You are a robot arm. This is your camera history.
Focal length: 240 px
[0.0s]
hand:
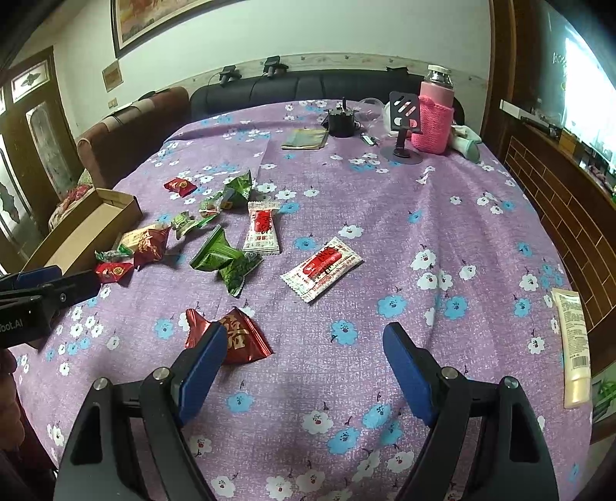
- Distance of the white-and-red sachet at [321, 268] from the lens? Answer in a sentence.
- The white-and-red sachet at [321, 268] sits 21.3 cm from the camera.
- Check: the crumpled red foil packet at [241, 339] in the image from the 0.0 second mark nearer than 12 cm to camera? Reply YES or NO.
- NO.
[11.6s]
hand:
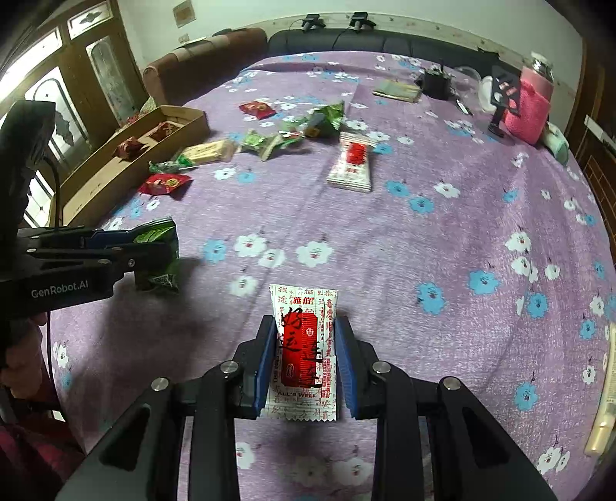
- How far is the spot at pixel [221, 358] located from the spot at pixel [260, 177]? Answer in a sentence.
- Between the spot at pixel [221, 358] and the spot at pixel [260, 177], the distance is 17.3 cm.
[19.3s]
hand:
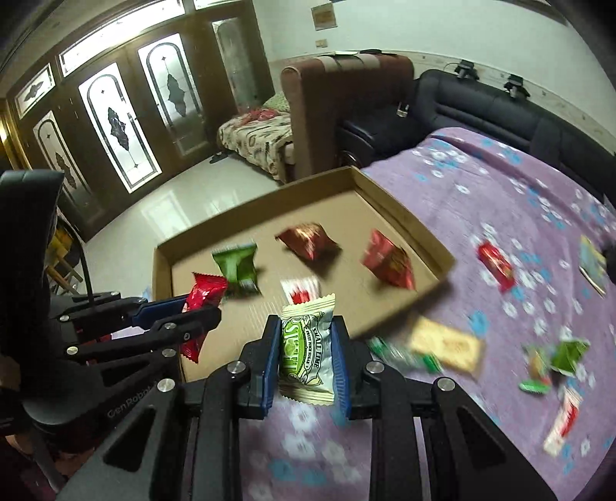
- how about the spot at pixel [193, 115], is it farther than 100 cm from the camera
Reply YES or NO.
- YES.
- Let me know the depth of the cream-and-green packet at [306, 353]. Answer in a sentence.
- The image puts the cream-and-green packet at [306, 353] at a depth of 10.5 cm.
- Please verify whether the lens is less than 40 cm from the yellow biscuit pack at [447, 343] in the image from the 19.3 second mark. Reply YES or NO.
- YES.
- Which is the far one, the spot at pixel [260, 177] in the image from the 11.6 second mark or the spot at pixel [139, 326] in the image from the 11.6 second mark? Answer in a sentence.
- Comparing how far the spot at pixel [260, 177] in the image from the 11.6 second mark and the spot at pixel [139, 326] in the image from the 11.6 second mark are from the camera, the farther is the spot at pixel [260, 177] in the image from the 11.6 second mark.
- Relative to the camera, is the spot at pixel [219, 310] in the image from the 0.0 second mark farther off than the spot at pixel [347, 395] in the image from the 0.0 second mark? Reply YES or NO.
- YES.
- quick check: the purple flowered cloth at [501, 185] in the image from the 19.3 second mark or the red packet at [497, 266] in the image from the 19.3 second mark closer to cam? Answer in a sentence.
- Of the red packet at [497, 266] in the image from the 19.3 second mark and the purple flowered cloth at [501, 185] in the image from the 19.3 second mark, the one nearer the lens is the red packet.
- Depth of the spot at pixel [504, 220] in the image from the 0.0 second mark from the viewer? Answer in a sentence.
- From where the picture was taken, the spot at pixel [504, 220] in the image from the 0.0 second mark is about 22.9 cm away.
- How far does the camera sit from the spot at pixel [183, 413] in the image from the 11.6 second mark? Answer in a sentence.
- Relative to the camera, the spot at pixel [183, 413] in the image from the 11.6 second mark sits at a depth of 5.9 cm.
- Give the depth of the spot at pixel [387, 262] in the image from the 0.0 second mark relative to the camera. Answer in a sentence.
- The distance from the camera to the spot at pixel [387, 262] in the image from the 0.0 second mark comes out to 22.6 cm.
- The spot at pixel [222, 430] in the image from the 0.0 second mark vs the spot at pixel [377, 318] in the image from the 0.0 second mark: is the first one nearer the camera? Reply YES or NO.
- YES.
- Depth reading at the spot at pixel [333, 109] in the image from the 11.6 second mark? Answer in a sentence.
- The spot at pixel [333, 109] in the image from the 11.6 second mark is at a depth of 23.4 cm.
